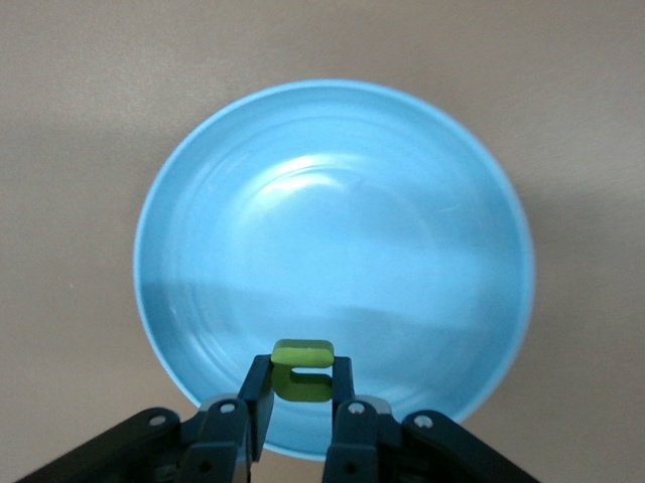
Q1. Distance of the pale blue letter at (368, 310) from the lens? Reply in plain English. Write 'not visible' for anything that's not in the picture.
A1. not visible

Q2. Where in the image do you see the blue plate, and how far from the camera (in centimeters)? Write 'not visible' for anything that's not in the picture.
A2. (333, 151), 20.0cm

